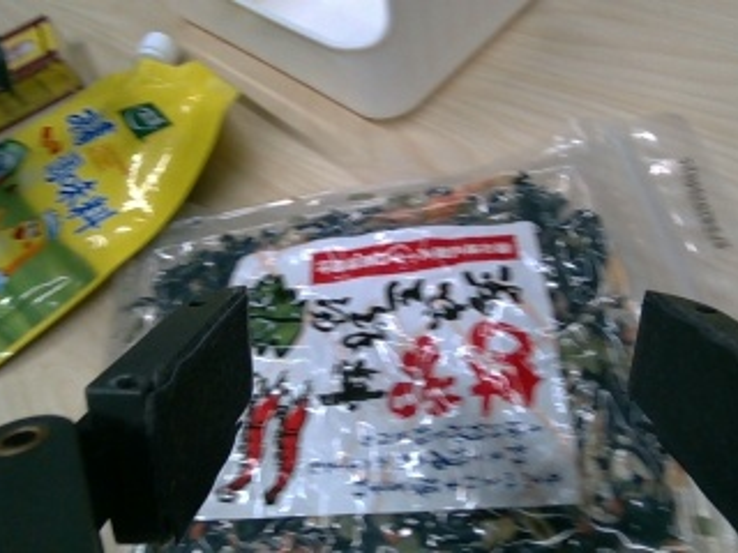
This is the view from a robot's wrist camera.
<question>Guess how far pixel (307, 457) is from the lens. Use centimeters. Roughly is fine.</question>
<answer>That's 16 cm.</answer>
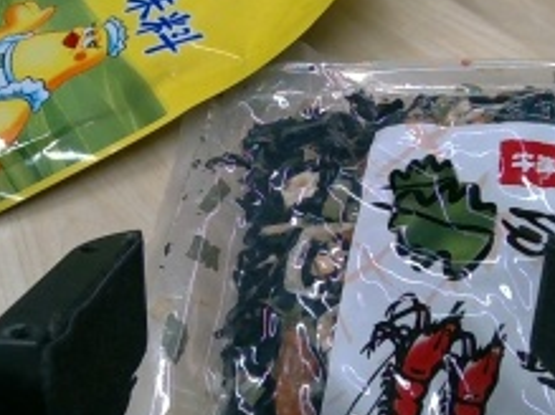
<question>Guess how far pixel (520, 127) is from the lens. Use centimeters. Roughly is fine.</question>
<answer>That's 15 cm.</answer>
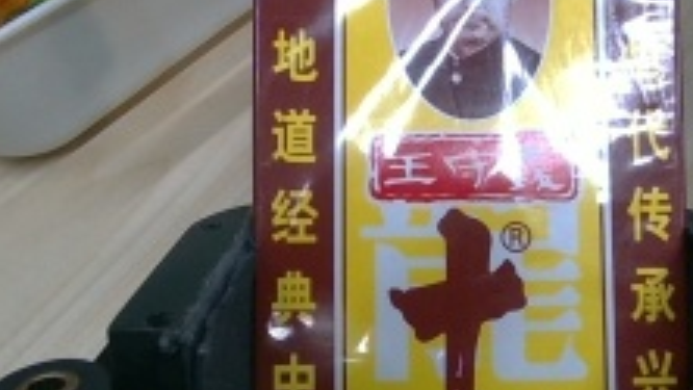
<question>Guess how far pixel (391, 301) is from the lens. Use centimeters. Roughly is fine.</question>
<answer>That's 8 cm.</answer>
